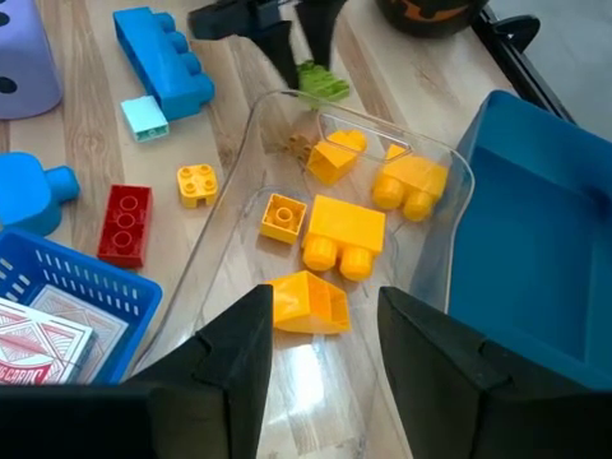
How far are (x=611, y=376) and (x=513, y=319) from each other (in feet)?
0.269

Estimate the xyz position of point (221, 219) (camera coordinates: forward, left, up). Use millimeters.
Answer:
(364, 75, 8)

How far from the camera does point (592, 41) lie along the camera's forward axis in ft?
8.716

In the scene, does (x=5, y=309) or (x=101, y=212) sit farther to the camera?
(x=101, y=212)

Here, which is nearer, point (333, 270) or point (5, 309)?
point (5, 309)

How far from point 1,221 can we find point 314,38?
0.307 meters

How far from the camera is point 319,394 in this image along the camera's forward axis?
311 millimetres

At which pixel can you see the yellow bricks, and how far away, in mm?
[342,230], 345 mm

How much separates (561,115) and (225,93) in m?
0.414

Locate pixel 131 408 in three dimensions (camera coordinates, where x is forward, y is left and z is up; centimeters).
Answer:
(3.4, 1.5, -1.5)

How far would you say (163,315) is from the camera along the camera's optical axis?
1.019 ft

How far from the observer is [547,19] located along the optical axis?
2674mm

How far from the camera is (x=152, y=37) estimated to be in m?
0.409

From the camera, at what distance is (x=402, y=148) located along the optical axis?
41.6cm

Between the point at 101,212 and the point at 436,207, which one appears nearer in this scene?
the point at 101,212

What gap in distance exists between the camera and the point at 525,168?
0.489 meters

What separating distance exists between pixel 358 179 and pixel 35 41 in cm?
30.5

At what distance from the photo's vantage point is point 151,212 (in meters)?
0.339
